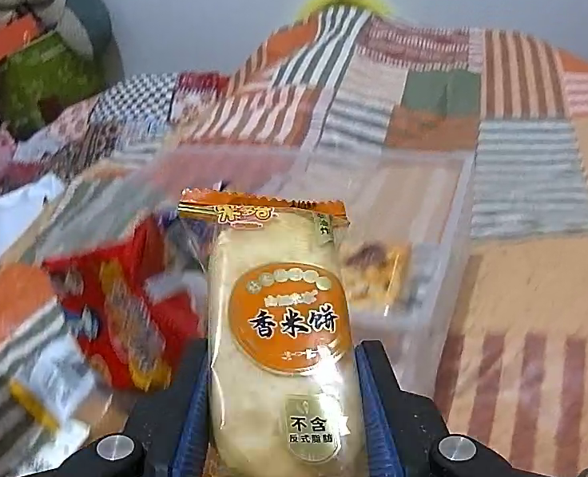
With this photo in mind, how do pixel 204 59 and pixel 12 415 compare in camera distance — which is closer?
pixel 12 415

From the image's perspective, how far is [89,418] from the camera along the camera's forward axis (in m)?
0.232

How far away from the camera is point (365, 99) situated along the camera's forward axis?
0.632 metres

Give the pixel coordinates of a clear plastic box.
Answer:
[447,218]

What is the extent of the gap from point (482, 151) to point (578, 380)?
0.367 metres

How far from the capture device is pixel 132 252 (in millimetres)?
213

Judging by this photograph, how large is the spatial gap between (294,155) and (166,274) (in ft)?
1.231

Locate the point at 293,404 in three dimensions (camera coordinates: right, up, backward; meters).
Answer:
(0.000, -0.033, -0.095)

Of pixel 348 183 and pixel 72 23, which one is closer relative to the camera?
pixel 348 183

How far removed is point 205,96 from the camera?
1.091 meters

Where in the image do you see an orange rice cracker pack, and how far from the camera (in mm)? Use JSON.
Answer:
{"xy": [284, 346], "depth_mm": 104}

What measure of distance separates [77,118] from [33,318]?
38.03 inches

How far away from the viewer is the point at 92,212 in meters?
0.460

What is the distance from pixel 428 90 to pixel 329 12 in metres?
0.294

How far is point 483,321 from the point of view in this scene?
27.7cm

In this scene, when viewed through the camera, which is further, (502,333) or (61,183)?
(61,183)

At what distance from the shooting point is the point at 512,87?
615mm

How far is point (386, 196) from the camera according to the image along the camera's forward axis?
18.74 inches

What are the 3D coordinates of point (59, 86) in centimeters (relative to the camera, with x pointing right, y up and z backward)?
(-82.7, 54.0, -155.4)
